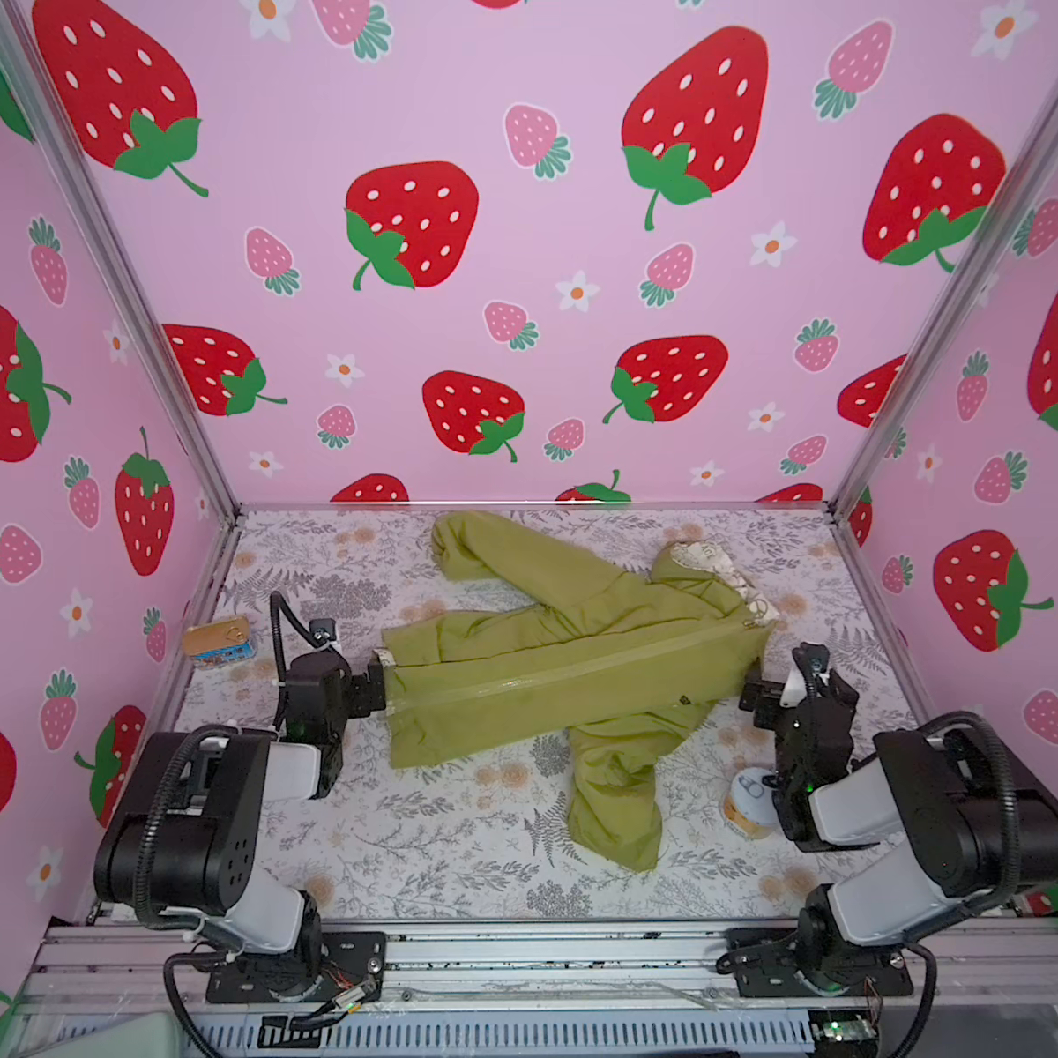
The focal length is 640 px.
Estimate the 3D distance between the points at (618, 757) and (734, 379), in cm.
64.8
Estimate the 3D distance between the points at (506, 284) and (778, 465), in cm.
62.0
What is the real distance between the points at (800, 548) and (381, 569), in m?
0.767
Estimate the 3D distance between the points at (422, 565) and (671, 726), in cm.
50.8
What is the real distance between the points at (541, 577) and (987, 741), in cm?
66.1
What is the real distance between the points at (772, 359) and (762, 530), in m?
0.321
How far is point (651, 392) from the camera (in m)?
1.096
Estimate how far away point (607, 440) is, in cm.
116.9
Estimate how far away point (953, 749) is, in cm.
55.8
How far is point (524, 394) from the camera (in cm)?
109.6
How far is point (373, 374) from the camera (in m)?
1.065
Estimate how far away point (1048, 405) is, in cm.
80.0
